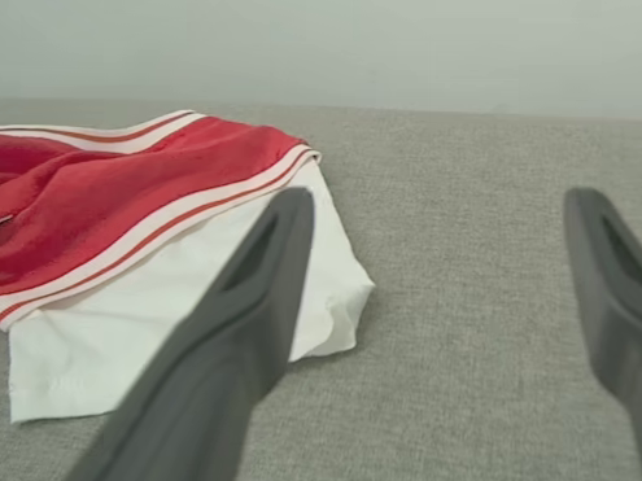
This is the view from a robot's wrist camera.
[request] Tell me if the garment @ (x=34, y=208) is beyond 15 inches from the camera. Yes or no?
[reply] no
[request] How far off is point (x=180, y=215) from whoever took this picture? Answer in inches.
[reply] Point (x=180, y=215) sits about 13 inches away.
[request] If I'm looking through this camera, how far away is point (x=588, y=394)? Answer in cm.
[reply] It's about 22 centimetres away.
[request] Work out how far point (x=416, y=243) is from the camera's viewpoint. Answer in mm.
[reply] 299 millimetres from the camera.
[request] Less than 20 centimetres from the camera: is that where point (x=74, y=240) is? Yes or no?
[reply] no
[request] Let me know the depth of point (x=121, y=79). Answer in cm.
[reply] 71 centimetres.
